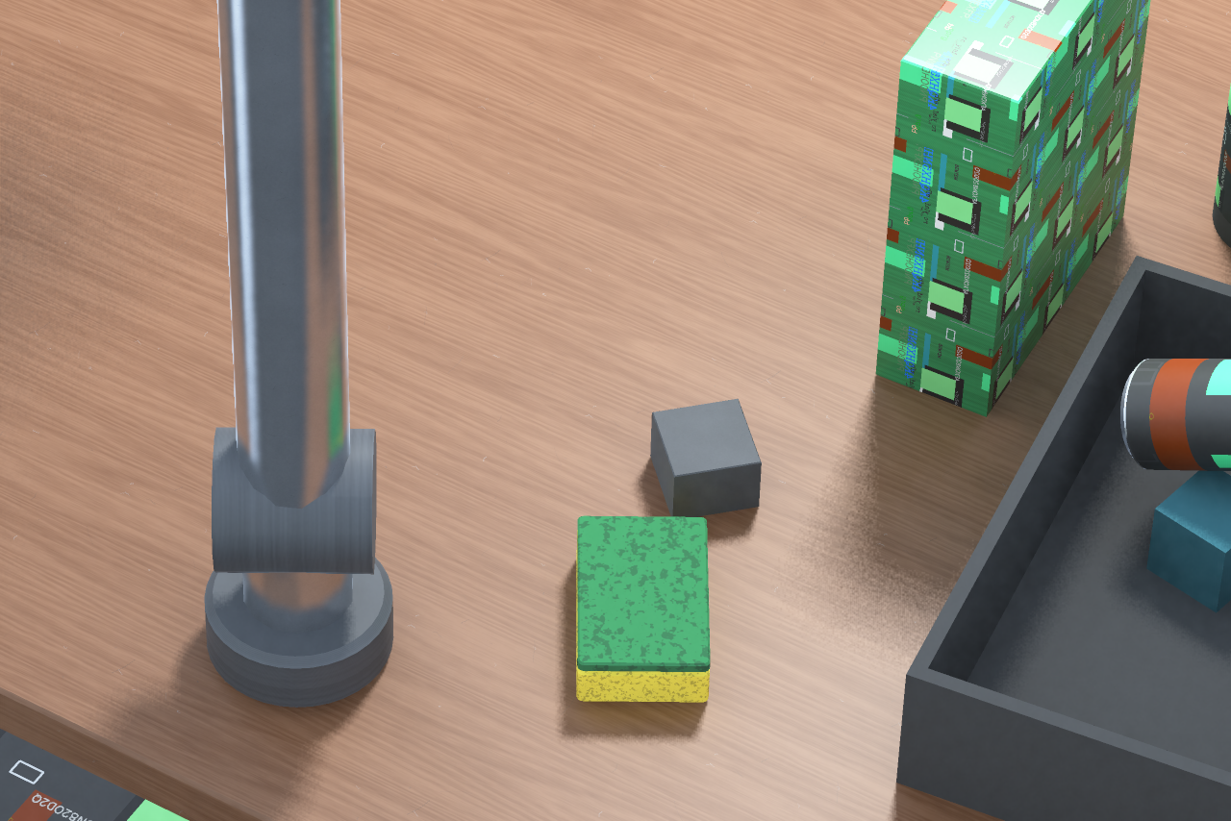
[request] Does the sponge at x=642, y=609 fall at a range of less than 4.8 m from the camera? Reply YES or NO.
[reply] YES.
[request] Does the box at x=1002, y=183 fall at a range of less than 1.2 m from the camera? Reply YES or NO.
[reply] NO.
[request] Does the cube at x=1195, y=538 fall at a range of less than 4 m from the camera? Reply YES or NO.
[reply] YES.
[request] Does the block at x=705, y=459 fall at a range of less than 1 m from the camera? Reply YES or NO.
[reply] NO.
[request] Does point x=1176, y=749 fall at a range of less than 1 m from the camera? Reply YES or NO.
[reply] NO.
